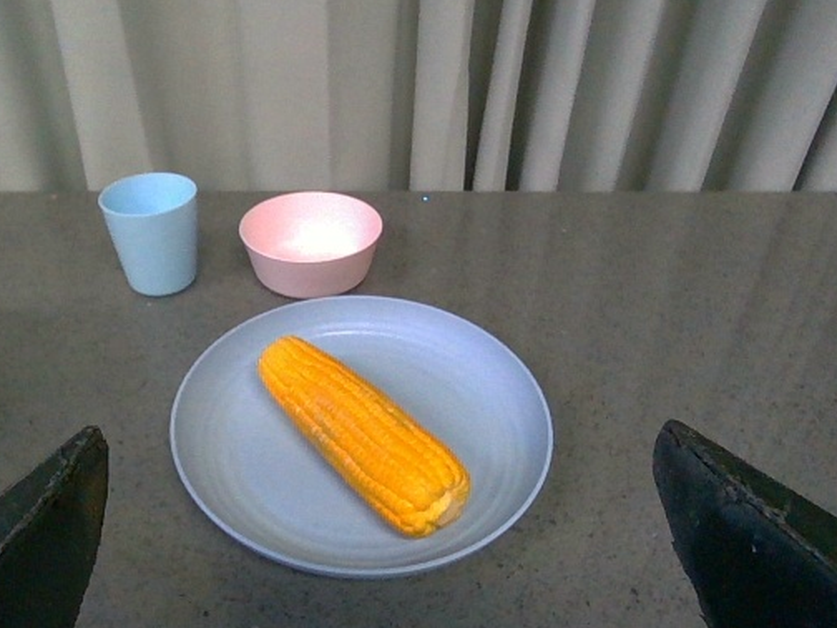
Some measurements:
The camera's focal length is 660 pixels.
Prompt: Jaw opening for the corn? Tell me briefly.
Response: It's about 4.8 cm across.

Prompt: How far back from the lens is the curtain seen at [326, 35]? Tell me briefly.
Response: It's about 59.9 cm away.

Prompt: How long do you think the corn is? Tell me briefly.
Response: 15.4 cm, roughly.

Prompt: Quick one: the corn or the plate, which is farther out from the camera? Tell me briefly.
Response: The plate is deeper.

